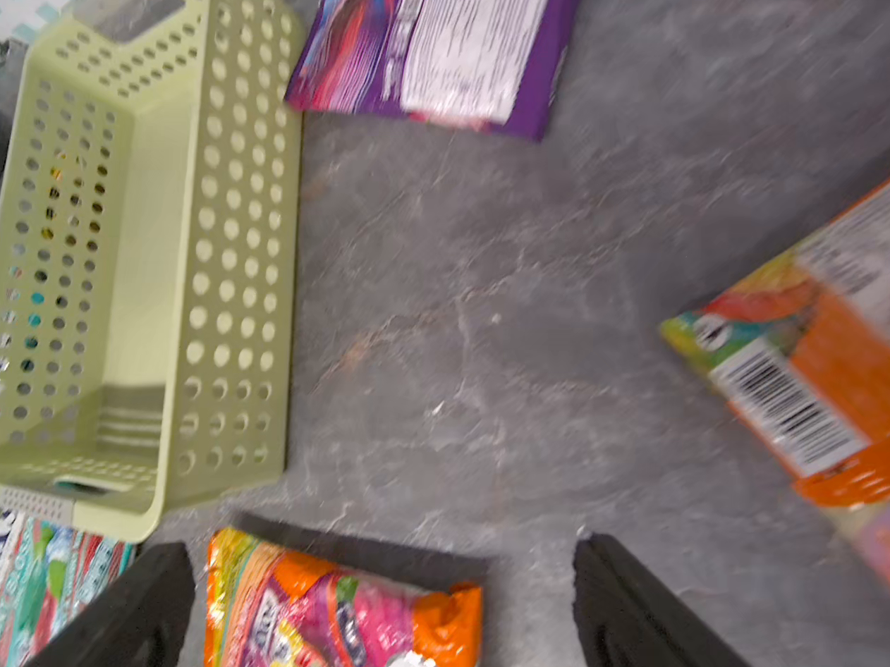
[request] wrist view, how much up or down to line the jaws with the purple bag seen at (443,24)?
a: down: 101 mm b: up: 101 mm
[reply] b
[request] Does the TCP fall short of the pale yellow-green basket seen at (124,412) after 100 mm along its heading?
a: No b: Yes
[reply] b
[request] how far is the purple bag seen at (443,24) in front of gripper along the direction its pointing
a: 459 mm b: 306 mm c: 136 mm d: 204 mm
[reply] d
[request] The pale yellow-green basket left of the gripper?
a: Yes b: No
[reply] a
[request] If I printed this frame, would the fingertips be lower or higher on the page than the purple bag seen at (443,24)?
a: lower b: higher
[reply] a
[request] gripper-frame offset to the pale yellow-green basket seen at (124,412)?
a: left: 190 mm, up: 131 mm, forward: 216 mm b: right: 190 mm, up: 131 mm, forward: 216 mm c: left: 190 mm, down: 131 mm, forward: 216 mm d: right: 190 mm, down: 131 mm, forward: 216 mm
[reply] c
